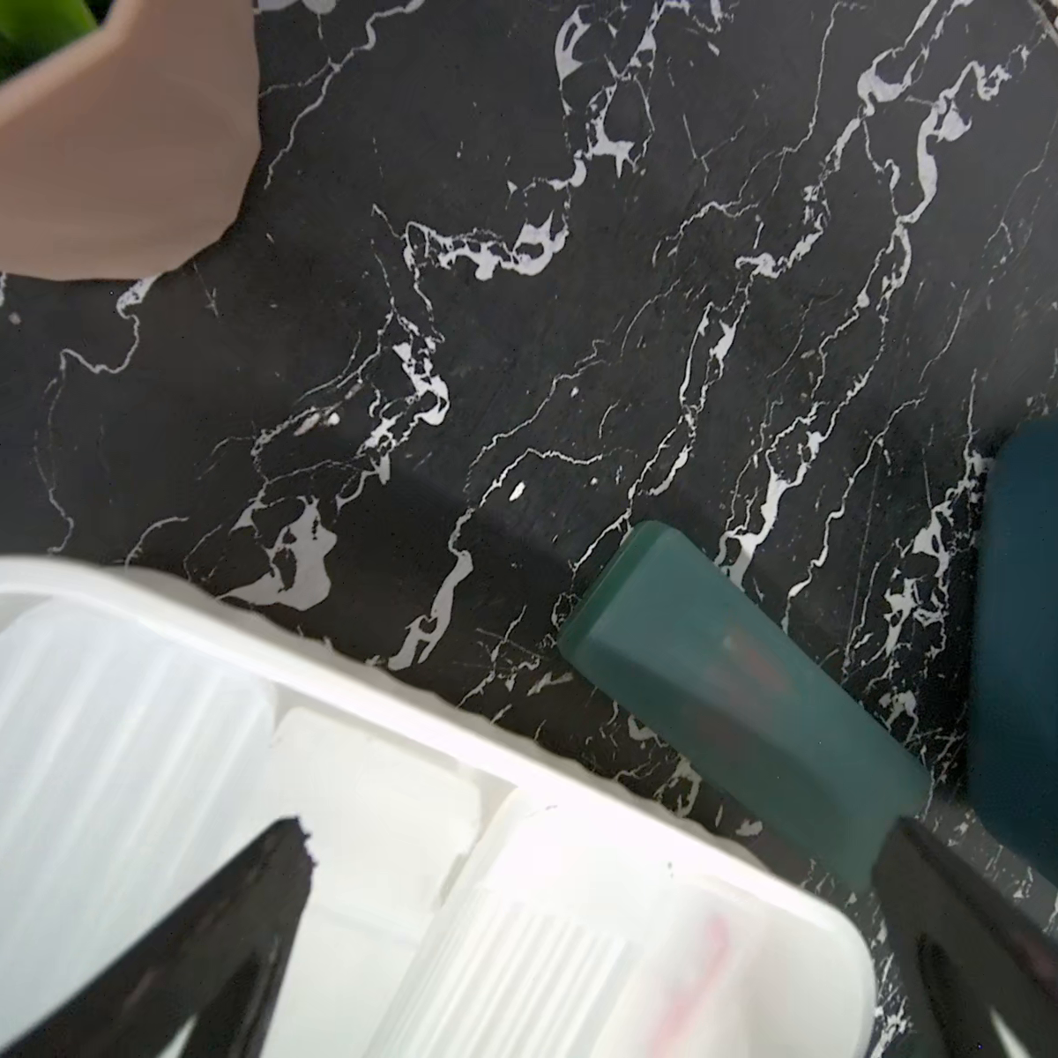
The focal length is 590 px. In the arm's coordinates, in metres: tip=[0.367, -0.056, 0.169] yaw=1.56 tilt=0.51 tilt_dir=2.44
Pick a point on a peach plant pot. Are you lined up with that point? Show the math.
Peach plant pot: pixel (85, 178)
Going straight down, the gripper lands at: (470, 613)
Gap right in the picture ≈ -0.085 m
Gap up in the picture ≈ 0.113 m
Picture right, in the arm's axes = (cos(yaw), sin(yaw)) = (cos(1.56), sin(1.56)) = (0.011, 1.000)
Picture up, in the arm's axes = (-sin(yaw), cos(yaw)) = (-1.000, 0.011)
Move = gap right × picture right + gap up × picture up = -0.085 × (0.011, 1.000) + 0.113 × (-1.000, 0.011) = (-0.114, -0.084) m
New position = tip + move = (0.367, -0.056) + (-0.114, -0.084) = (0.253, -0.140) m
Distance to move = √((-0.114)² + (-0.084)²) = 0.142 m
Lined up (within 0.02 m)? 0.142 ≥ 0.02, so no
